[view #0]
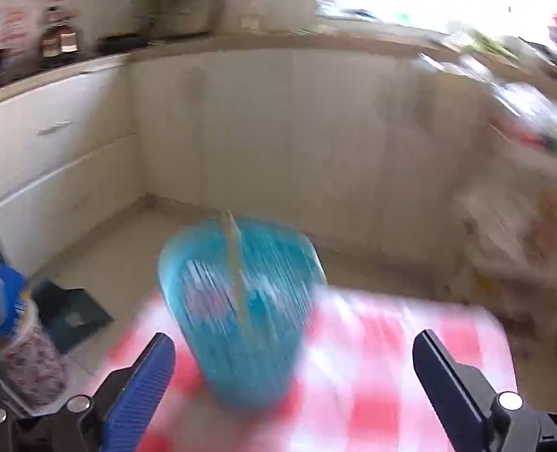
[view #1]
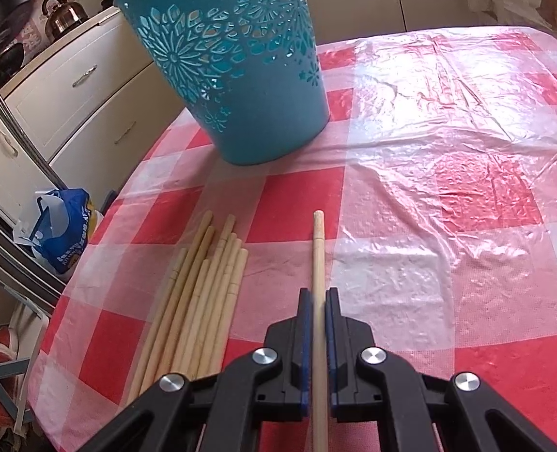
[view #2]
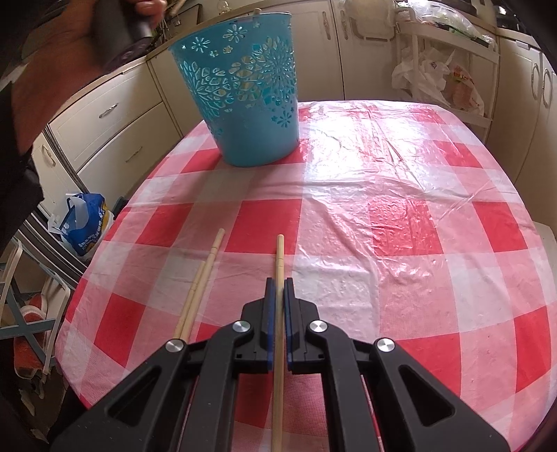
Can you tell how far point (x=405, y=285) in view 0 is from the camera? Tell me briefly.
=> Seen from the camera, point (x=405, y=285) in view 0 lies at a depth of 107 centimeters.
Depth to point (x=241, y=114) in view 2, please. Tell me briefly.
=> Point (x=241, y=114) in view 2 lies at roughly 18 centimeters from the camera.
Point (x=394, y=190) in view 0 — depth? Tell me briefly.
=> Seen from the camera, point (x=394, y=190) in view 0 lies at a depth of 100 centimeters.
